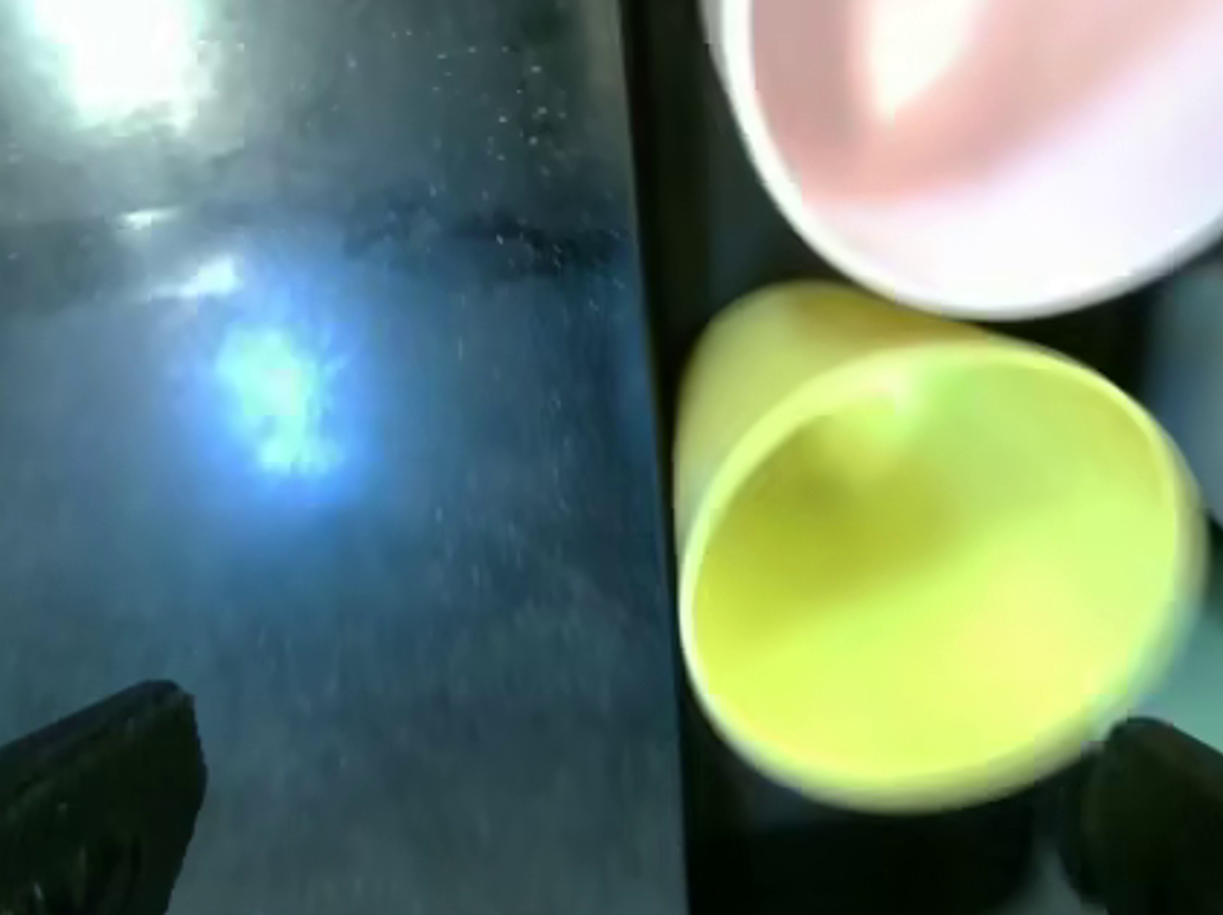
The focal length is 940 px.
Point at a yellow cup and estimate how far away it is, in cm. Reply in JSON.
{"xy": [936, 544], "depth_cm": 17.9}
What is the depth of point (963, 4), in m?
0.187
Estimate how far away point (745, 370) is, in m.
0.163
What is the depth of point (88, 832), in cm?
8.6
